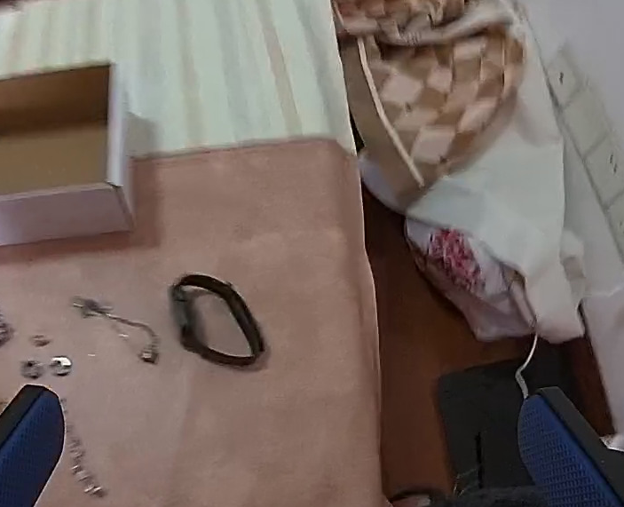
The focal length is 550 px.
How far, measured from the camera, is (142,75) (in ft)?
1.56

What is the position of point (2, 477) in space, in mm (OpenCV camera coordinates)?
(-53, 39, 78)

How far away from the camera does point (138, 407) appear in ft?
1.18

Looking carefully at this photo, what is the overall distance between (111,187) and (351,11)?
643mm

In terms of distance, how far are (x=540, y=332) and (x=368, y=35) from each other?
545 millimetres

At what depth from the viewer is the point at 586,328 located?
827mm

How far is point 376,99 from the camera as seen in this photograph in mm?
834

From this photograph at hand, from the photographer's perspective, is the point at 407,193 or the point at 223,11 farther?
the point at 407,193

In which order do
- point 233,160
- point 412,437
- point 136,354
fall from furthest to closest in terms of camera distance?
point 412,437 > point 233,160 > point 136,354

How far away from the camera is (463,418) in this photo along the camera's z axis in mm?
811

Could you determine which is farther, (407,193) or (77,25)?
(407,193)

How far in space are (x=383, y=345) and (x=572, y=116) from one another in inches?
18.94

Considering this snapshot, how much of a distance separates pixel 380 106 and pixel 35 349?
0.64 metres

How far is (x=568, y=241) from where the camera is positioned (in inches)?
30.13

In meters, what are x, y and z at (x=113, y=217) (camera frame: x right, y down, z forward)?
(-0.147, -0.026, 0.387)

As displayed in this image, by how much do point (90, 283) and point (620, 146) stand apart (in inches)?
28.03

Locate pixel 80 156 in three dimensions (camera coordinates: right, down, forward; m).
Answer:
(-0.197, -0.082, 0.432)

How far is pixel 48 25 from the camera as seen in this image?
1.618 feet

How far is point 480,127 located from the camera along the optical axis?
2.600 ft

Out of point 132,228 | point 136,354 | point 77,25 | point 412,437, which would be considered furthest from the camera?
point 412,437

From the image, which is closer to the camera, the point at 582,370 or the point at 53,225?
the point at 53,225

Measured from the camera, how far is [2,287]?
37.9 centimetres

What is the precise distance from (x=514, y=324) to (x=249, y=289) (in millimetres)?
559
